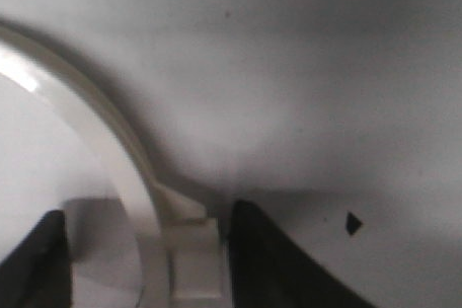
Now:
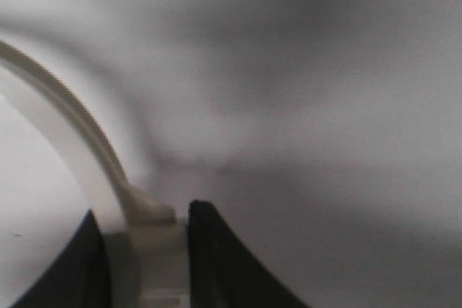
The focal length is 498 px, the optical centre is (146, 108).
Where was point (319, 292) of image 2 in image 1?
out of view
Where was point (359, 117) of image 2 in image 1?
out of view
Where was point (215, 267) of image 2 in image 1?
on the gripper
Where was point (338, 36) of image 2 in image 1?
out of view
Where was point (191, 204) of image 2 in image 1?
on the gripper
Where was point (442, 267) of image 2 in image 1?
out of view
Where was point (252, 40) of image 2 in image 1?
out of view
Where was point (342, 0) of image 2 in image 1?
out of view
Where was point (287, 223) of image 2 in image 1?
out of view
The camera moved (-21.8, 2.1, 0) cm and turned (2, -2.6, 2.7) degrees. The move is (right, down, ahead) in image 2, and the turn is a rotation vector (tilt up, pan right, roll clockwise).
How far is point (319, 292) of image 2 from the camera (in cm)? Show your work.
Same point in image 1: out of view, so can't triangulate
Estimated depth ≈ 14.5 cm
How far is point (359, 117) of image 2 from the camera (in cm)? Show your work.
Same point in image 1: out of view, so can't triangulate
Estimated depth ≈ 13.8 cm
